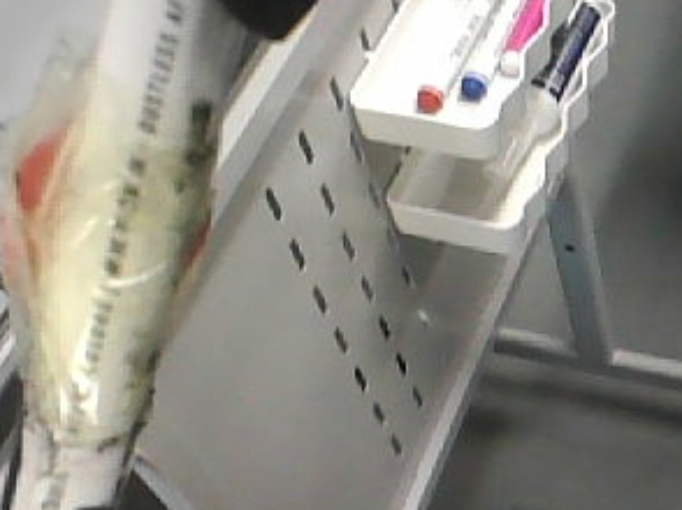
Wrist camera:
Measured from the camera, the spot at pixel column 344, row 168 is 24.9 inches away.
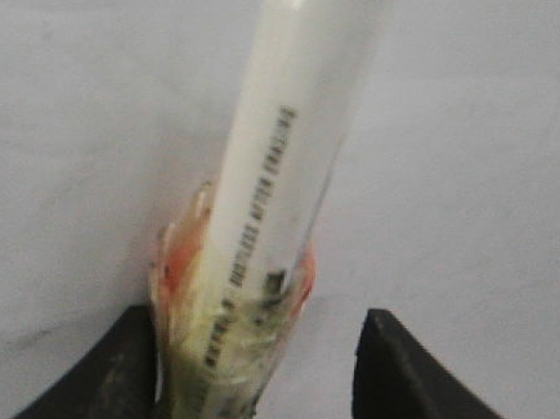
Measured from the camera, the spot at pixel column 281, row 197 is 3.3 inches away.
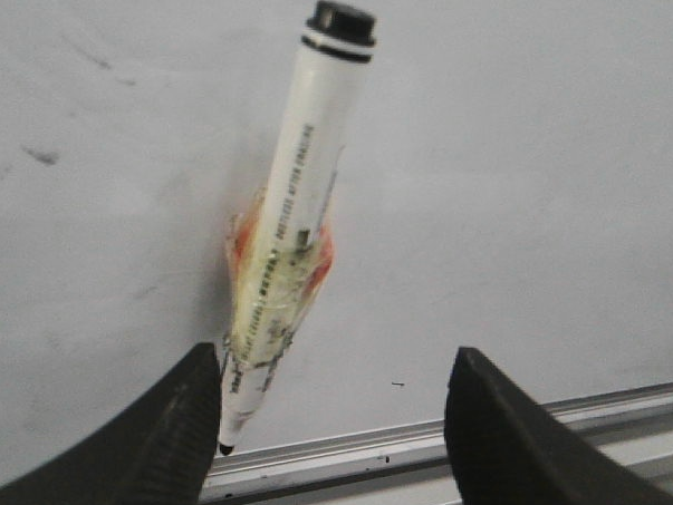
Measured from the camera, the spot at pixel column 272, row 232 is 5.2 inches away.
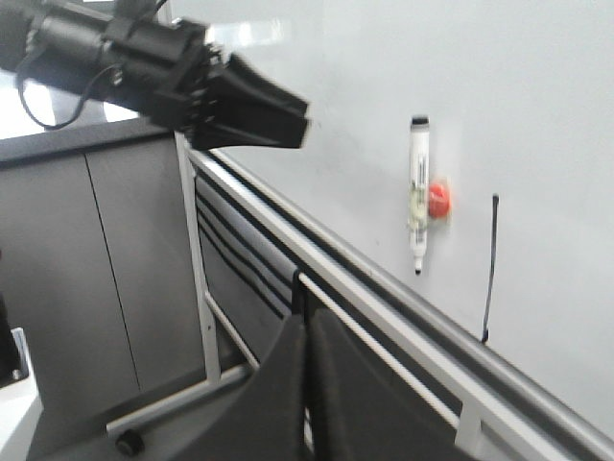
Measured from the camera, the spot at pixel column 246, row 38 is 24.2 inches away.
